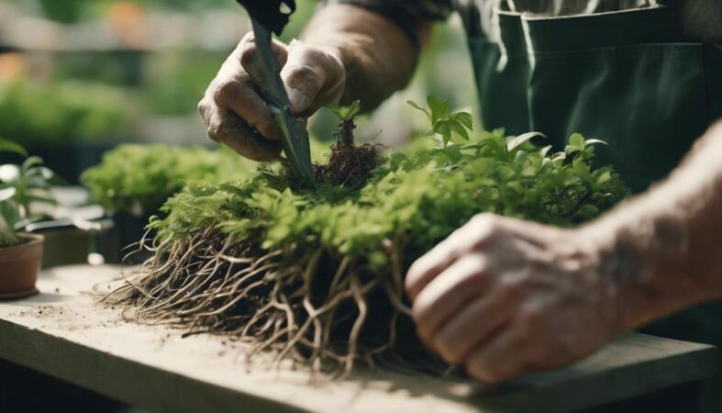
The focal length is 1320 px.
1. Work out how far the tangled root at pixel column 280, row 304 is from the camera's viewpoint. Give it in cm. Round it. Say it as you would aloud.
Seventy-eight centimetres
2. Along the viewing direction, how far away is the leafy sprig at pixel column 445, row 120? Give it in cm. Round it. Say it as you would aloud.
Ninety centimetres
